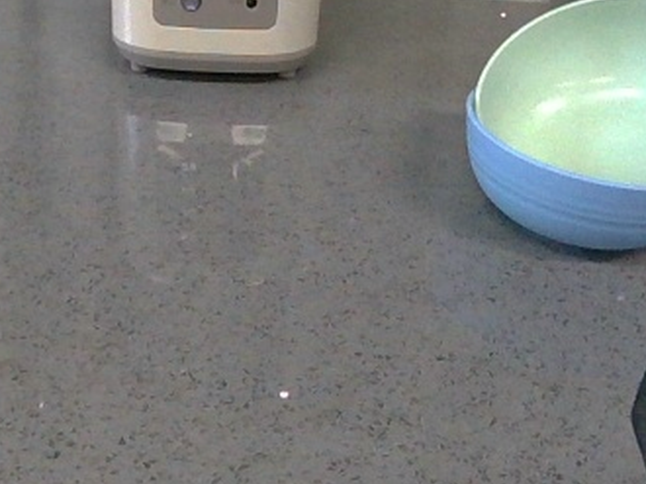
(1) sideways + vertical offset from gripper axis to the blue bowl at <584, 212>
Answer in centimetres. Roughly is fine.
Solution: Right 17 centimetres; down 12 centimetres.
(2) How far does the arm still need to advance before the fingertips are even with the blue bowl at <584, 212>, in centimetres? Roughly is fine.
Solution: 25 centimetres.
